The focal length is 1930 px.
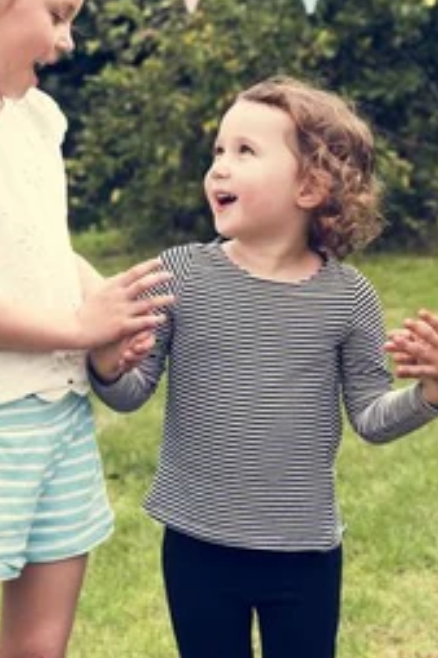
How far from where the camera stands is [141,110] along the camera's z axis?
12389 mm

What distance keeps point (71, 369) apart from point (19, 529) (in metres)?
0.25

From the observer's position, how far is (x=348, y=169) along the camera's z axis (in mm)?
3023

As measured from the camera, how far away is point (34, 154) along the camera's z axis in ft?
9.64

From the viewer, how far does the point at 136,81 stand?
1235 centimetres

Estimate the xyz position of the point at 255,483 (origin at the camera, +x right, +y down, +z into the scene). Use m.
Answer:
(0.06, 0.24, 2.97)

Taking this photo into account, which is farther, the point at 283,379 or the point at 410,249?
the point at 410,249

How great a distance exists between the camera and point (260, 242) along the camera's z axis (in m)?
3.05

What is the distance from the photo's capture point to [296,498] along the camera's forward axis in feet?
9.76

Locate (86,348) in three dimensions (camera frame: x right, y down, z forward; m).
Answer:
(-0.19, 0.03, 2.84)

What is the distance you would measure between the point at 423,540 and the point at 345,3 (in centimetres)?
677

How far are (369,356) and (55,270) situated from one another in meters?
0.52

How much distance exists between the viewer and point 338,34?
38.9ft

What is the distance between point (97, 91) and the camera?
43.3 feet

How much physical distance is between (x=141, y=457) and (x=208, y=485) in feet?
12.9

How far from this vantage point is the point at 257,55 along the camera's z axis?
11.8m

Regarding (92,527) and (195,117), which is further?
(195,117)

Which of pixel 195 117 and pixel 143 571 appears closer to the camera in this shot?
pixel 143 571

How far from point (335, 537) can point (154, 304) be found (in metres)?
0.48

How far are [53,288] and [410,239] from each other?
9208 millimetres

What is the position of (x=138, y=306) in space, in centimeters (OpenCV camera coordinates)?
(-12, -3, 284)

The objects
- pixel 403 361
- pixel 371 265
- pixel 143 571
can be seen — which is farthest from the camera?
pixel 371 265

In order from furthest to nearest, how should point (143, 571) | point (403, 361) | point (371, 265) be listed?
point (371, 265)
point (143, 571)
point (403, 361)
